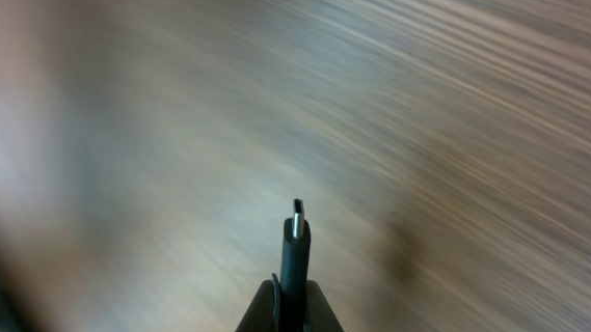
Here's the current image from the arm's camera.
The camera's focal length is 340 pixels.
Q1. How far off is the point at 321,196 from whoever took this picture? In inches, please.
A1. 4.8 inches, roughly.

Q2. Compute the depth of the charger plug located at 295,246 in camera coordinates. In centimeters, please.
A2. The charger plug located at 295,246 sits about 8.6 centimeters away.

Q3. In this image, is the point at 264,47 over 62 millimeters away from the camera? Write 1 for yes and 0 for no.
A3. 1

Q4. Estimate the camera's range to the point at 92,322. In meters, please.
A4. It's roughly 0.256 meters from the lens.

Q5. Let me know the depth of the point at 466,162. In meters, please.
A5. 0.094 meters, roughly.

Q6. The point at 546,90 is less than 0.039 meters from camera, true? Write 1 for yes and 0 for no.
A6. 0

